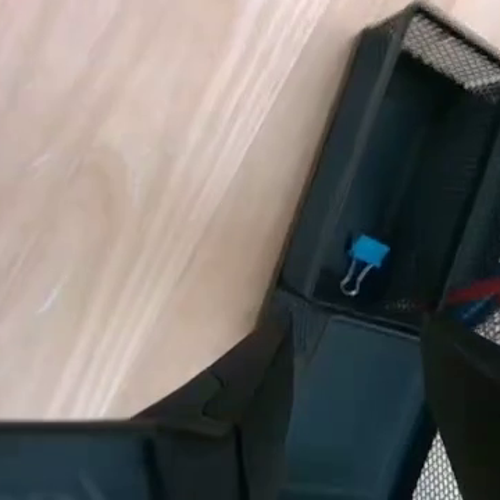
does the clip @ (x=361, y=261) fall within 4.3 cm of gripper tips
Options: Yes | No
No
